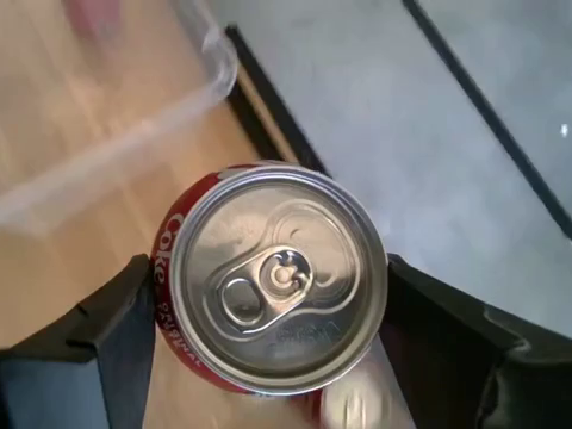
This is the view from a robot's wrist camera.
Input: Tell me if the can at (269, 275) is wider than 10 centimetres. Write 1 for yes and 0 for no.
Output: 0
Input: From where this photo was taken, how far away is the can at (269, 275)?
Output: The camera is 9.8 centimetres from the can at (269, 275).
